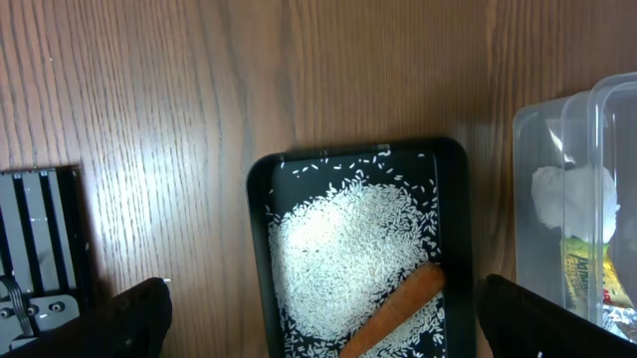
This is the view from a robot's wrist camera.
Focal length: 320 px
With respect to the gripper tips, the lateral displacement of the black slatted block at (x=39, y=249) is 231 millimetres to the left.
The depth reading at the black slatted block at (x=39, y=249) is 263 millimetres.
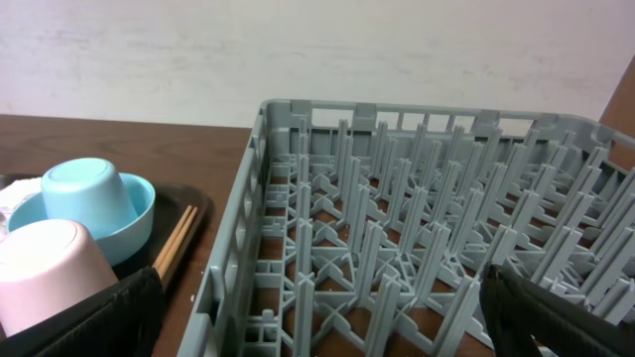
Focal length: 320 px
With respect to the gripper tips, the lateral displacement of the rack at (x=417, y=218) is 97 millimetres to the right.
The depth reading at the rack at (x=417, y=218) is 307 millimetres.
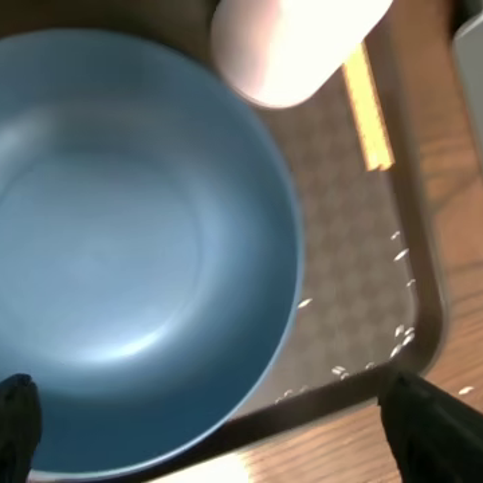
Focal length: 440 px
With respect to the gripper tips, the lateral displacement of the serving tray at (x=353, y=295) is 91 millimetres to the right.
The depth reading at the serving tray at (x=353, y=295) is 271 millimetres.
